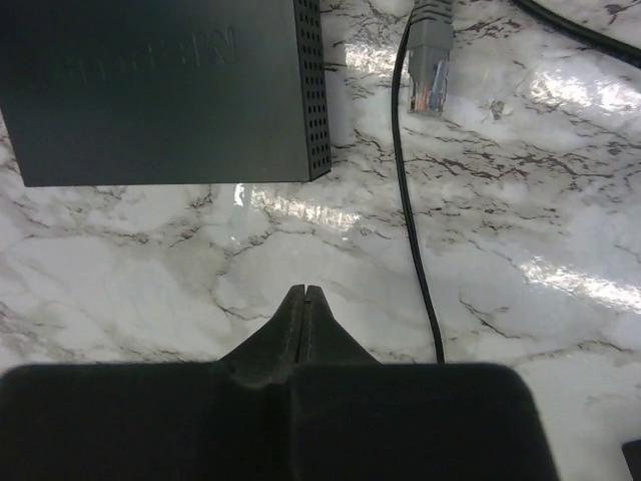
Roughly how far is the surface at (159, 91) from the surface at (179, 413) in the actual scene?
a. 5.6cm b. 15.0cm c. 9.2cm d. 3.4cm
b. 15.0cm
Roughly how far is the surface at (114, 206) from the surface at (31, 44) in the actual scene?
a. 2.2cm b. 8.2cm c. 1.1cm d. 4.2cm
b. 8.2cm
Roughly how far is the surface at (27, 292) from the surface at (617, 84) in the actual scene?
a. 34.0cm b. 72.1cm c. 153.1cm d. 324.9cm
a. 34.0cm
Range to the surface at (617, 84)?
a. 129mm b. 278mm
a. 129mm
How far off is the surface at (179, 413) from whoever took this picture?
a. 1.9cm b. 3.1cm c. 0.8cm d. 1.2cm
b. 3.1cm
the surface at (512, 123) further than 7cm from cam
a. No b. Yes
b. Yes
